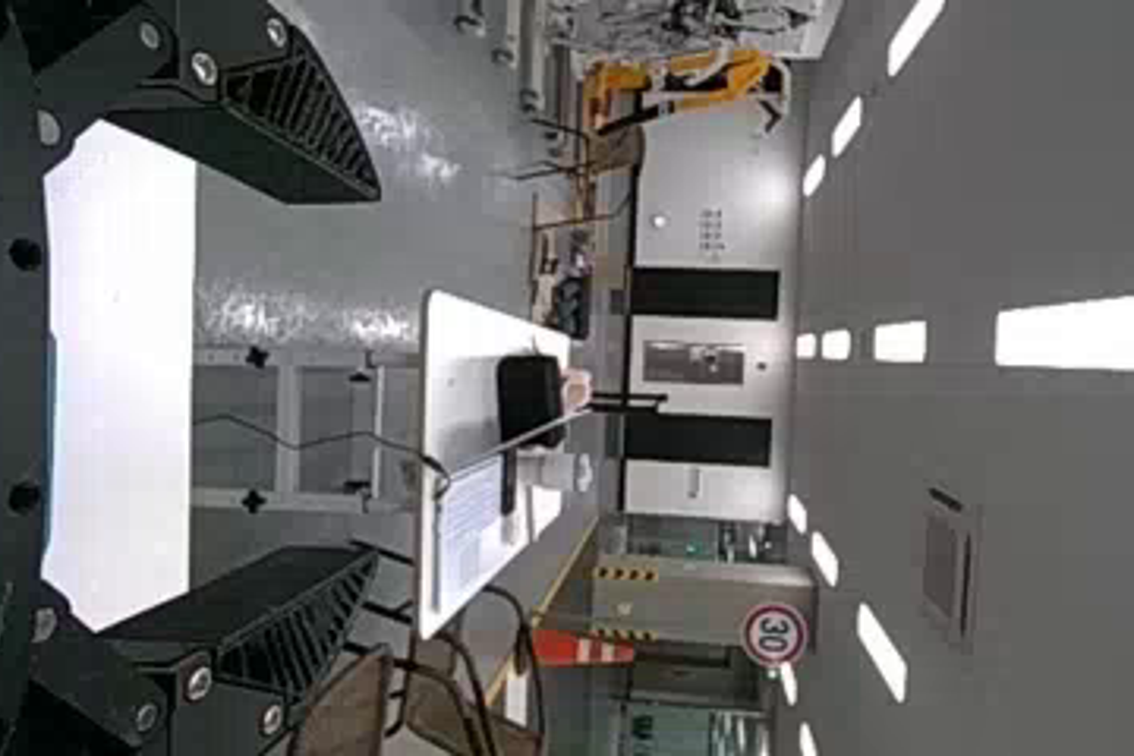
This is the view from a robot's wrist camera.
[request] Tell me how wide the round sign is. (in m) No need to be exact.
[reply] About 0.4 m across.
